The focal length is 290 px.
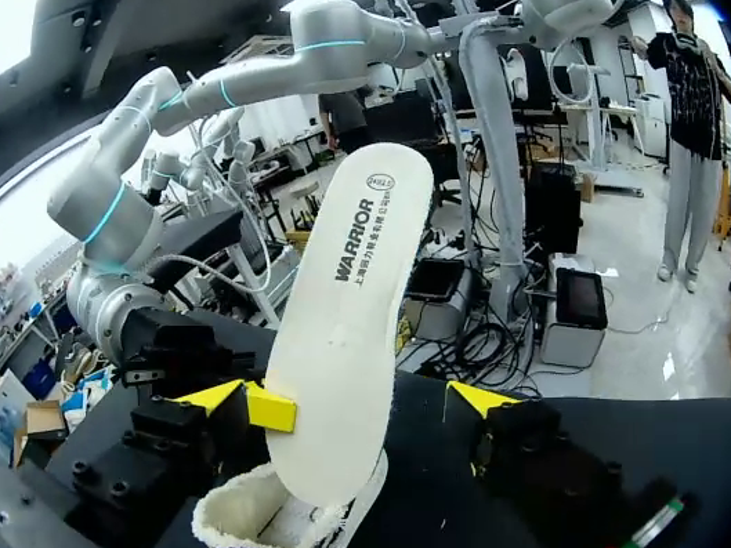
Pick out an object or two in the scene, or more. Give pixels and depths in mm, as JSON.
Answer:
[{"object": "insole", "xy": [343, 333], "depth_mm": 160}]

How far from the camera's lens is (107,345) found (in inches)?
7.53

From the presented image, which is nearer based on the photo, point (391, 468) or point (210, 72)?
point (391, 468)

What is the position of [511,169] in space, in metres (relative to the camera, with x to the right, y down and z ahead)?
(0.444, -0.317, 0.764)

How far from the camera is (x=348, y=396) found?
151 mm

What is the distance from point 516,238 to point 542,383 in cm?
52.0

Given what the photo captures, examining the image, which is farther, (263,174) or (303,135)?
(303,135)

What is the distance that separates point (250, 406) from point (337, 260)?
0.338ft

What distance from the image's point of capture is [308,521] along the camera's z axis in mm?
183

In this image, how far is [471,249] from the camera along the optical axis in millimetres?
1119

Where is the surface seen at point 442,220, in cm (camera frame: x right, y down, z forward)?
(60.3, -42.0, 219.7)

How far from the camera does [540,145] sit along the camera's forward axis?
2.557 meters

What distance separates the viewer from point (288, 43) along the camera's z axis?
3812 mm

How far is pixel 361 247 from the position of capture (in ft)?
0.562

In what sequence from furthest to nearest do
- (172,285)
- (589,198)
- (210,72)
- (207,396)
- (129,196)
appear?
(589,198), (172,285), (210,72), (129,196), (207,396)

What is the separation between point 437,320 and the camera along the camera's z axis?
1083 millimetres

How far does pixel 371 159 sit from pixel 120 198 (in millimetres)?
287

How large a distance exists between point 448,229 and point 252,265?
1.376 metres
